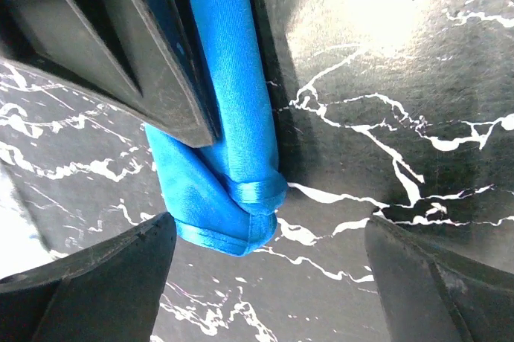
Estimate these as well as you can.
Query: How far to go forward till I'm level with the cloth near 222,182 in cm?
Result: 1.5
Query: In the left-right direction, how far is the cloth near 222,182 from the fingers in cm?
Result: left by 2.2
